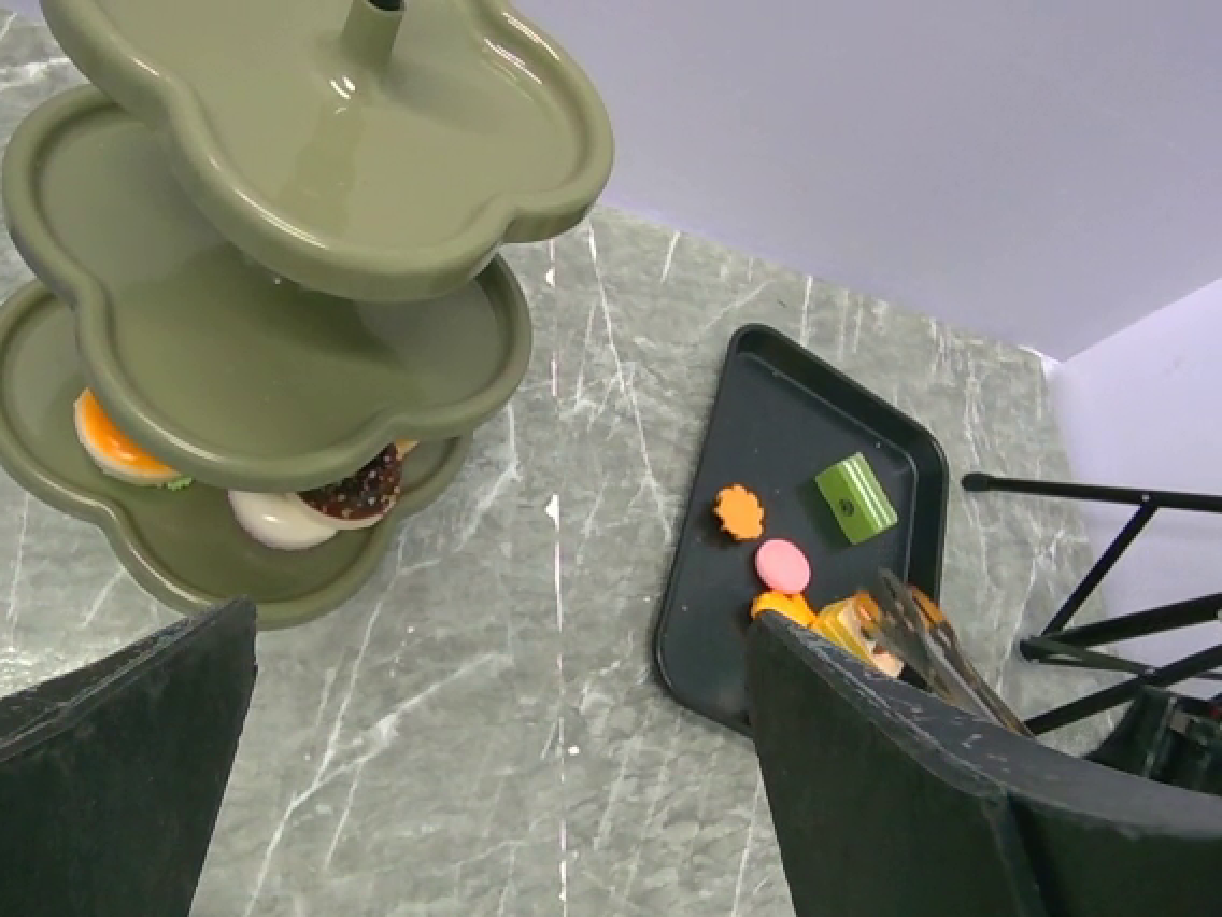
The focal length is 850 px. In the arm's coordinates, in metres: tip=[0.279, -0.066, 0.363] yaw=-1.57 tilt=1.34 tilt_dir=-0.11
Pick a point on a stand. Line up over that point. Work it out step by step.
Stand: pixel (297, 367)
Spot straight below the gripper: (233, 806)
Offset right in the image ≈ -0.019 m, ignoring height (the point only appears right of the landing spot because of the viewpoint)
Offset up in the image ≈ 0.174 m
Image right, in the arm's axes = (cos(yaw), sin(yaw)) = (cos(-1.57), sin(-1.57)) = (0.001, -1.000)
Image up, in the arm's axes = (-sin(yaw), cos(yaw)) = (1.000, 0.001)
Move = offset right * image right + offset up * image up = -0.019 * (0.001, -1.000) + 0.174 * (1.000, 0.001) = (0.174, 0.019) m
Target = tip + move = (0.279, -0.066) + (0.174, 0.019) = (0.453, -0.047) m
Length of the move = sqrt(0.174^2 + 0.019^2) = 0.175 m
Lined up to begin with (within 0.02 m)? 0.175 >= 0.02, so no
